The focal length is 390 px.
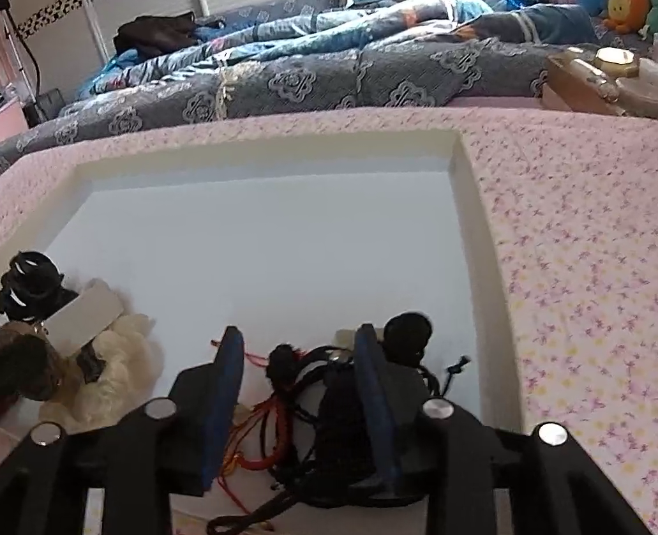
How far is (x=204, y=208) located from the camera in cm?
27.7

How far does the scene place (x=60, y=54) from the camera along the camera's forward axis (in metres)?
2.334

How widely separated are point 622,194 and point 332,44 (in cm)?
106.3

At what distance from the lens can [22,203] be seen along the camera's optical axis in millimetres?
353

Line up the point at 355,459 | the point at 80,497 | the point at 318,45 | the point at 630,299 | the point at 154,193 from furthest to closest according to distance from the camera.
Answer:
the point at 318,45 → the point at 154,193 → the point at 630,299 → the point at 355,459 → the point at 80,497

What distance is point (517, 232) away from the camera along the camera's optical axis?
0.219 metres

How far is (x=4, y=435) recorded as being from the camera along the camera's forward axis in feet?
0.496

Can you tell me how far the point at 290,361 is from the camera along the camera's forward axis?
14.8cm

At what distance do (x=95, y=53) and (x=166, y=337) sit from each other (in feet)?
10.692

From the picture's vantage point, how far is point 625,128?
287 millimetres

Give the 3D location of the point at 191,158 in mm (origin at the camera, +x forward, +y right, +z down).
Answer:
(293, -110, -87)

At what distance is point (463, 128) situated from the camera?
312mm

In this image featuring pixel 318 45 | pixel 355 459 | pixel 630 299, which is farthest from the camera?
pixel 318 45

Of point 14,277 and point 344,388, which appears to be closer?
point 344,388

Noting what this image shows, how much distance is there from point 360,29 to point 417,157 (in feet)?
3.360

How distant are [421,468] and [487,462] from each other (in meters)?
0.013

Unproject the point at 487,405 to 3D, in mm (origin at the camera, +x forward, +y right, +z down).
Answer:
(145, 65, 57)

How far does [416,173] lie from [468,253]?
0.290ft

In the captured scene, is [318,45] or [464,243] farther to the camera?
[318,45]

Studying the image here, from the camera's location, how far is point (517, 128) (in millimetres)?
302

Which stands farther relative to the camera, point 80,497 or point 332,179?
point 332,179

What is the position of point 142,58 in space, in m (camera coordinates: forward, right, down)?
(1.778, -1.026, -1.152)

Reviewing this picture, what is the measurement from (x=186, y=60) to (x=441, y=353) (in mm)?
1587
